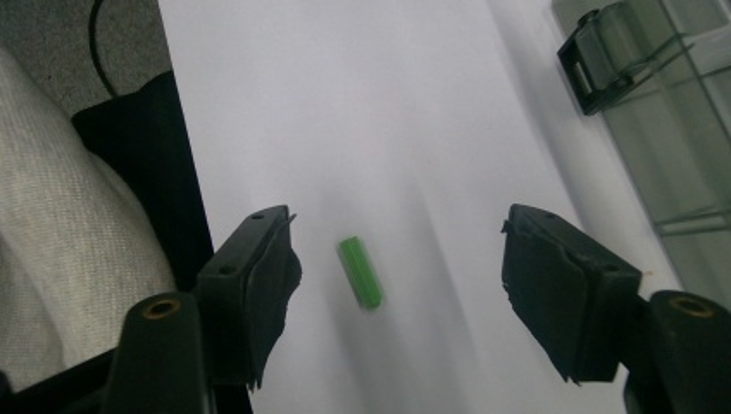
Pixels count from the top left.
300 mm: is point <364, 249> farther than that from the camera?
No.
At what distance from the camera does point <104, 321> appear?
153 mm.
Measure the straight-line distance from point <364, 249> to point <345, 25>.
91 mm.
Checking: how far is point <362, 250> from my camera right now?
136 mm.
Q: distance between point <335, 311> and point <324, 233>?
28 mm.
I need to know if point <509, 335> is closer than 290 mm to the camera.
Yes.
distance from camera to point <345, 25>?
151 mm.
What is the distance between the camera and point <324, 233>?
138 mm.
